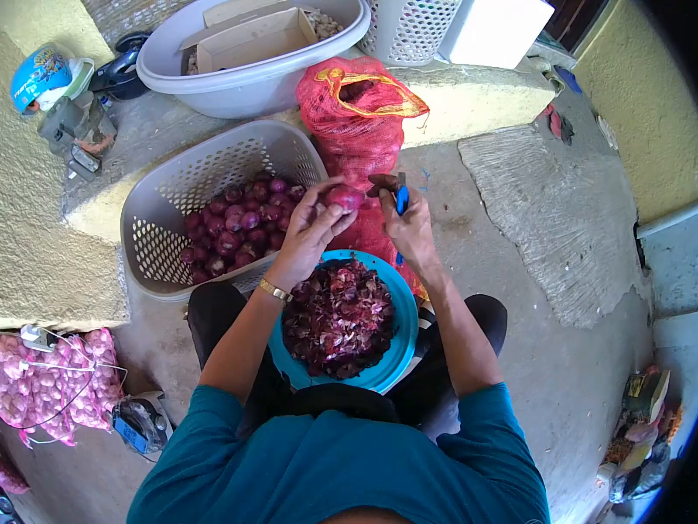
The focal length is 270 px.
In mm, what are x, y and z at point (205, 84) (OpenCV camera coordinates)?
(-249, -328, 362)

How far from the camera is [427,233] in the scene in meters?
0.341

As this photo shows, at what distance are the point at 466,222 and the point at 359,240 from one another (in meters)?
0.445

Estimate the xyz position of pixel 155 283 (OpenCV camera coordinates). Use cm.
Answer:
(-41.9, 4.7, 47.6)

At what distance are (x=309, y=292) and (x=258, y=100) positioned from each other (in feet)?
1.602

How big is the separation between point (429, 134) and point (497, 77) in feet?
1.268

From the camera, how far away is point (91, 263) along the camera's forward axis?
0.591m

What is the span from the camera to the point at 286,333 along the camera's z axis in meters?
0.709

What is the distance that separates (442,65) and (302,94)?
0.595m

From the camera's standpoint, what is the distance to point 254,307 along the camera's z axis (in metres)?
0.341

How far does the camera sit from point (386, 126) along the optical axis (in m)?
0.509

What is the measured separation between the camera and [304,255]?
1.130 ft

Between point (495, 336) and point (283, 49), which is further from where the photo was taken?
point (283, 49)

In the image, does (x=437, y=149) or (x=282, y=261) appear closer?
(x=282, y=261)

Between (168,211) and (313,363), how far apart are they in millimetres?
579

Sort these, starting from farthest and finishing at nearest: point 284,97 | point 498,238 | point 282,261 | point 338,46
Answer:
point 498,238
point 284,97
point 338,46
point 282,261

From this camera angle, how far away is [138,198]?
1.501 ft

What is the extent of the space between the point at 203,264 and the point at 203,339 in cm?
36.0

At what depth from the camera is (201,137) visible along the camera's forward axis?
0.547 meters

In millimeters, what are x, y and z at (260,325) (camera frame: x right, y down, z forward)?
(-119, 88, 347)

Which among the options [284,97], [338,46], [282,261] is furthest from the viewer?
[284,97]

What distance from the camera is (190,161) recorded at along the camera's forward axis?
50.7 cm

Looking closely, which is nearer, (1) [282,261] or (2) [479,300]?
(1) [282,261]
